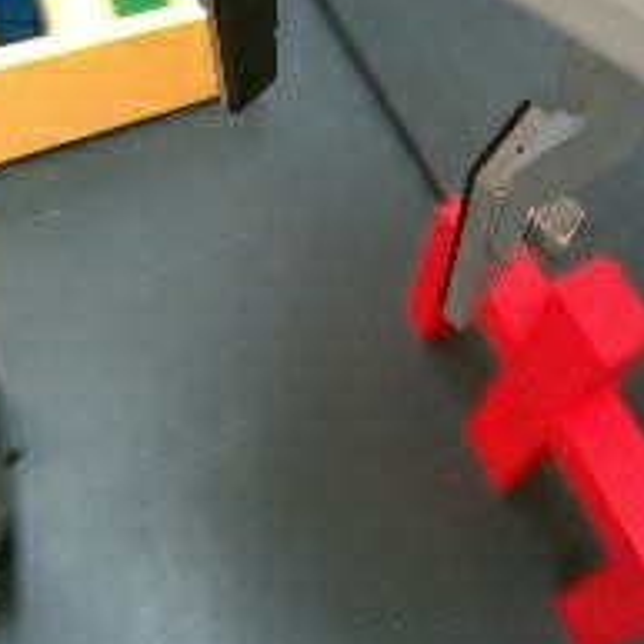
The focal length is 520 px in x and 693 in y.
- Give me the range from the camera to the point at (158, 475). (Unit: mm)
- Roughly 253mm from the viewpoint.
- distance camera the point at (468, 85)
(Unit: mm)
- About 336mm from the camera.
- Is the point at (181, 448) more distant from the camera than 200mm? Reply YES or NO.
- YES
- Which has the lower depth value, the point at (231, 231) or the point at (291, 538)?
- The point at (291, 538) is closer.
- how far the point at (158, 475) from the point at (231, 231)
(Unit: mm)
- Best guess: 120mm.
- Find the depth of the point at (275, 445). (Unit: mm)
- The camera is 266mm from the point at (275, 445).
